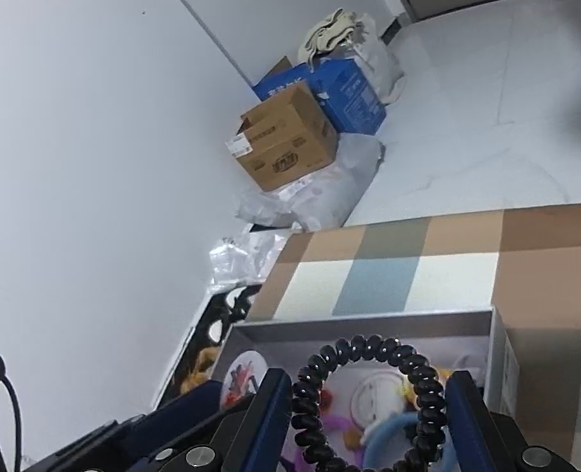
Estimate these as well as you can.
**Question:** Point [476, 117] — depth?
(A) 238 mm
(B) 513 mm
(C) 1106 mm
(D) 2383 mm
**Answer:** (C) 1106 mm

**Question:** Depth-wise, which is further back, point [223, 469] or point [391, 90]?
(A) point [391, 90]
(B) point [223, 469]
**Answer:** (A) point [391, 90]

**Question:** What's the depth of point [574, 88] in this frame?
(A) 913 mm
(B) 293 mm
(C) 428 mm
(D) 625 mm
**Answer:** (A) 913 mm

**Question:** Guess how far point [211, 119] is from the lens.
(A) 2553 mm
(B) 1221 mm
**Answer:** (B) 1221 mm

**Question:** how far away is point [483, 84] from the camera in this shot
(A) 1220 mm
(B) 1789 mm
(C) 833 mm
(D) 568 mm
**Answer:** (A) 1220 mm

